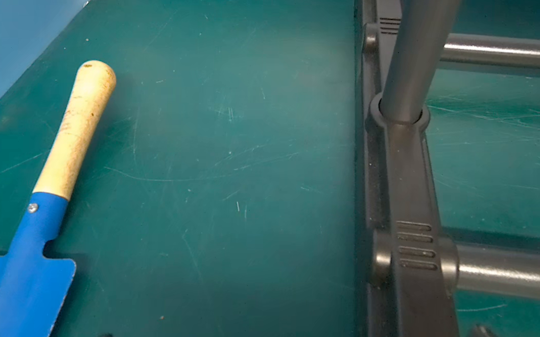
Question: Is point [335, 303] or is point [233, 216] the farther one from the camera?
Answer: point [233, 216]

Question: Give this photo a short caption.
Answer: Blue trowel beside a dark rack

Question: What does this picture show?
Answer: A blue hand trowel with a wooden handle lies on a scratched green surface, next to a dark frame with round bars.

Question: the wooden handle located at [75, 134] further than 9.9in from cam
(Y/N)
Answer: N

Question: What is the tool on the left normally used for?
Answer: Digging and moving soil

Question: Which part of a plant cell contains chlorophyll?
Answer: The chloroplasts

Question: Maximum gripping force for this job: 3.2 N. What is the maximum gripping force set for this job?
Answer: 3.2 N

